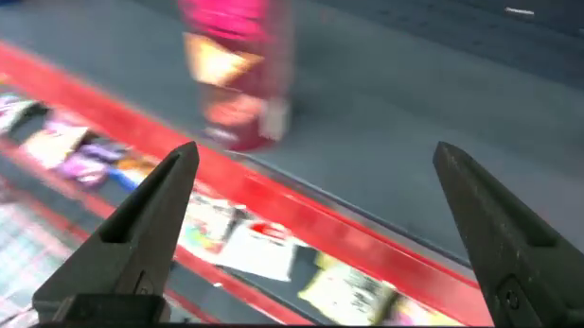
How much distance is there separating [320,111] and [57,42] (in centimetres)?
29.6

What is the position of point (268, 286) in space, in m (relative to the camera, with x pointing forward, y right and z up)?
(0.606, -0.044, -0.240)

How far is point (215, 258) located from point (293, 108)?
0.423 meters

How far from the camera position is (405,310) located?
1.512ft

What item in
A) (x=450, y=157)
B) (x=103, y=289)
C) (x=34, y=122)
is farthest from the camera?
(x=34, y=122)

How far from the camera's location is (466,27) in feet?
1.261

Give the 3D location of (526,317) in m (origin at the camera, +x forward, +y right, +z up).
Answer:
(0.074, 0.055, -0.036)

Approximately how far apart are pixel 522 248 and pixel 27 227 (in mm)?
1451

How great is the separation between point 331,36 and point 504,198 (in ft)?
1.158

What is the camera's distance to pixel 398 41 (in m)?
0.410

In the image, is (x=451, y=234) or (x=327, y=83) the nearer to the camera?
(x=451, y=234)

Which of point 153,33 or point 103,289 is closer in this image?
point 103,289

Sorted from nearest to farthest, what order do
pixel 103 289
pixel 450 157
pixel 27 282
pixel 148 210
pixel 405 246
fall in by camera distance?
pixel 103 289
pixel 148 210
pixel 450 157
pixel 405 246
pixel 27 282

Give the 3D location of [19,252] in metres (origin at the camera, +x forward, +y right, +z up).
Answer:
(1.082, -0.945, -0.309)

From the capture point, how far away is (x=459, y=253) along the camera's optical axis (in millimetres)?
228

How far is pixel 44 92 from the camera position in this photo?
31.3cm

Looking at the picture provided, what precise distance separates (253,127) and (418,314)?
15.55 inches

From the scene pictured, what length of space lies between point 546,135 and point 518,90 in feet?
0.241

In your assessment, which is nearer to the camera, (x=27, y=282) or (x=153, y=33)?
(x=153, y=33)

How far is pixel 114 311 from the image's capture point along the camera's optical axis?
6.1 cm

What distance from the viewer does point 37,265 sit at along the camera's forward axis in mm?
1063

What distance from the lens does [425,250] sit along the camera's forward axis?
228 millimetres

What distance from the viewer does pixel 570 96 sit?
367 millimetres
